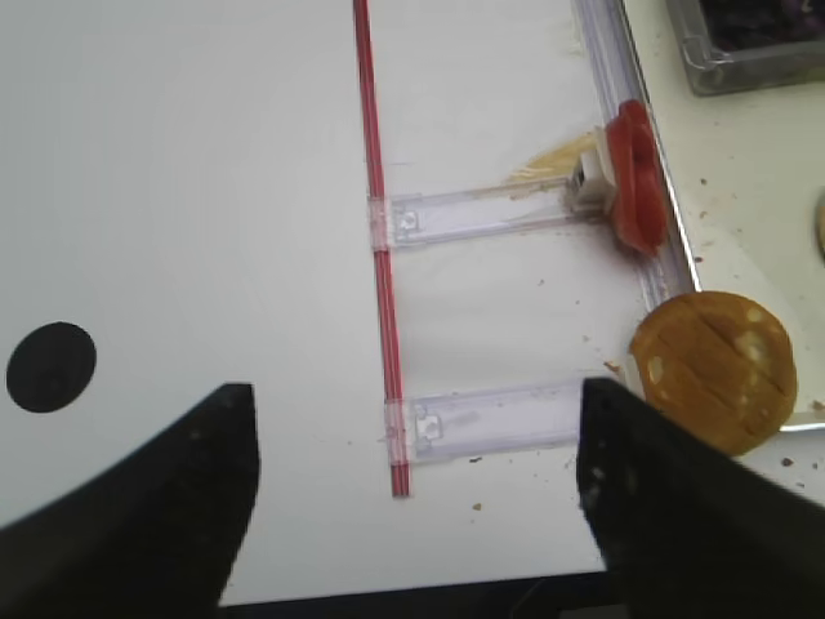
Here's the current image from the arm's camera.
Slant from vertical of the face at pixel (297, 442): 90°
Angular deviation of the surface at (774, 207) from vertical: 89°
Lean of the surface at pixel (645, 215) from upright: 43°
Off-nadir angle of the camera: 17°
